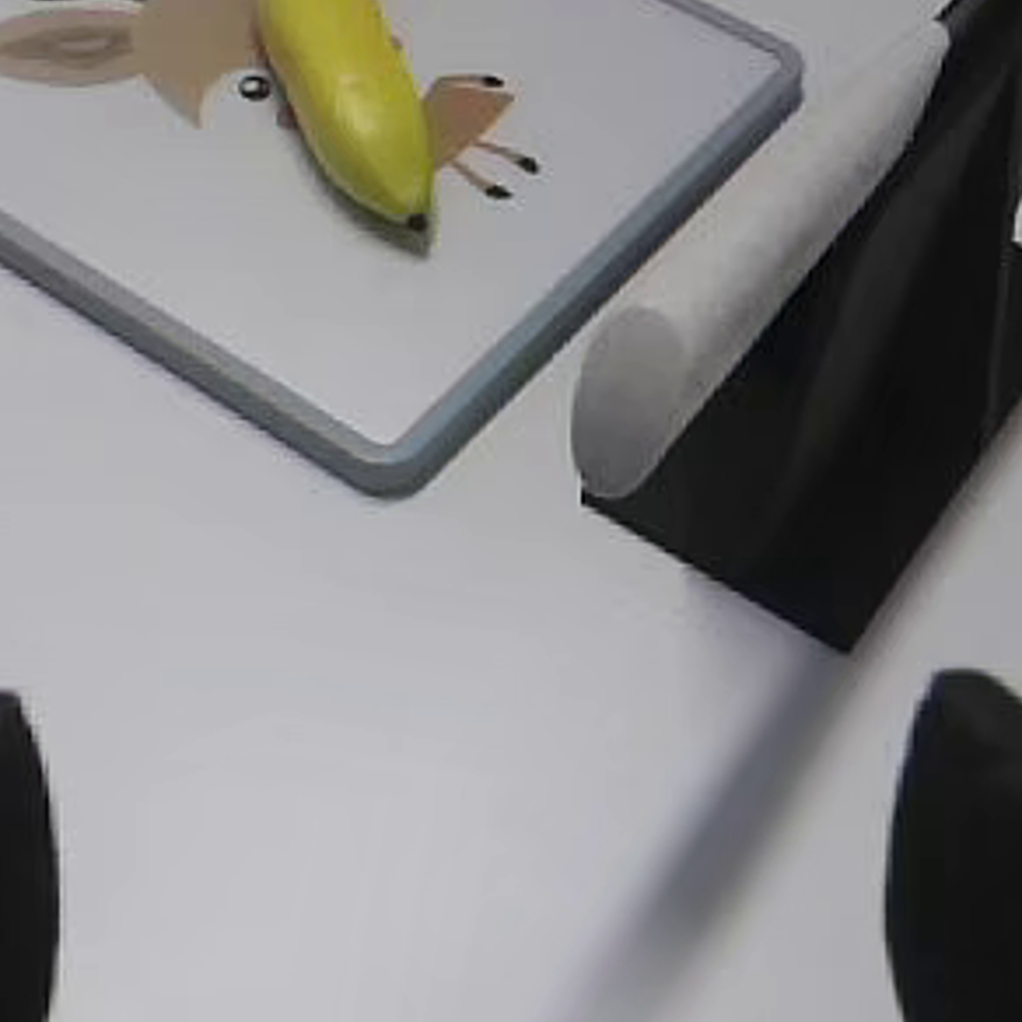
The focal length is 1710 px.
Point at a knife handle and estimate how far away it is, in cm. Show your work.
Pixel: (761, 260)
Endpoints: (705, 205), (800, 282)
Size in the image = √((800 − 705)² + (282 − 205)²) = 122 px
Actual size ≈ 2.2 cm
Distance = focal length × actual size ÷ size in the image = 1710 × 2.2 ÷ 122 = 30.8 cm
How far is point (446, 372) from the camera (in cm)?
45.4
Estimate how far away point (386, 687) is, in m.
0.399
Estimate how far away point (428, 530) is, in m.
0.429
